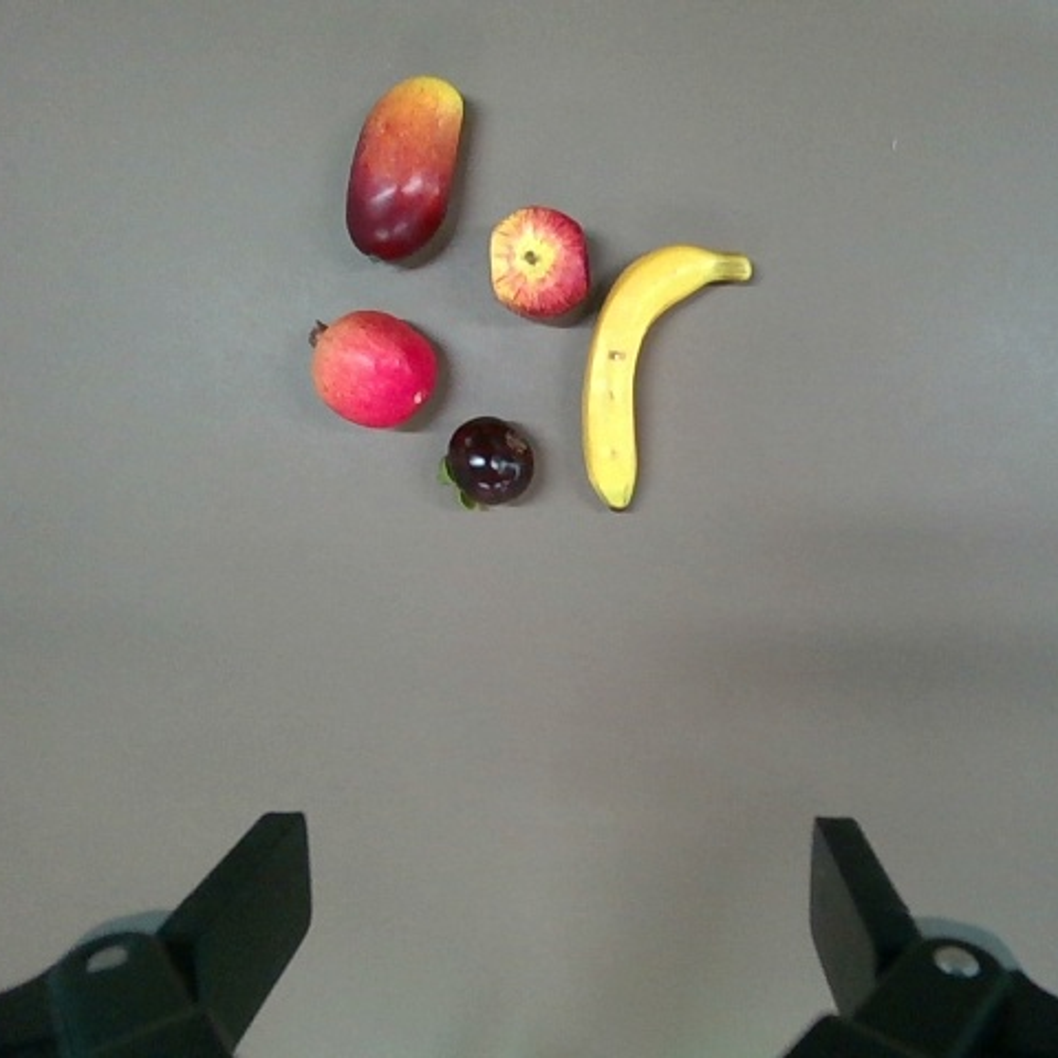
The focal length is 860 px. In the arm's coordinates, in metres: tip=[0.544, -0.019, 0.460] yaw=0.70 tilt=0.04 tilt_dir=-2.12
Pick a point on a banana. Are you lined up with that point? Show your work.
Banana: pixel (618, 378)
Going straight down, the gripper lands at: (623, 559)
Error right in the picture ≈ -0.001 m
Error up in the picture ≈ 0.128 m
Picture right, in the arm's axes = (cos(yaw), sin(yaw)) = (cos(0.70), sin(0.70)) = (0.765, 0.644)
Picture up, in the arm's axes = (-sin(yaw), cos(yaw)) = (-0.644, 0.765)
Move = error right · picture right + error up · picture up = -0.001 · (0.765, 0.644) + 0.128 · (-0.644, 0.765) = (-0.083, 0.097) m
Goal = tip + move = (0.544, -0.019) + (-0.083, 0.097) = (0.461, 0.078) m
Length of the move = √((-0.083)² + 0.097²) = 0.128 m
Lined up (within 0.02 m)? 0.128 ≥ 0.02, so no
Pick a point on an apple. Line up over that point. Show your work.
Apple: pixel (541, 263)
Going straight down, the gripper lands at: (623, 559)
Error right in the picture ≈ -0.049 m
Error up in the picture ≈ 0.198 m
Picture right, in the arm's axes = (cos(yaw), sin(yaw)) = (cos(0.70), sin(0.70)) = (0.765, 0.644)
Picture up, in the arm's axes = (-sin(yaw), cos(yaw)) = (-0.644, 0.765)
Move = error right · picture right + error up · picture up = -0.049 · (0.765, 0.644) + 0.198 · (-0.644, 0.765) = (-0.165, 0.120) m
Goal = tip + move = (0.544, -0.019) + (-0.165, 0.120) = (0.379, 0.101) m
Length of the move = √((-0.165)² + 0.120²) = 0.204 m
Lined up already (within 0.02 m)? 0.204 ≥ 0.02, so no
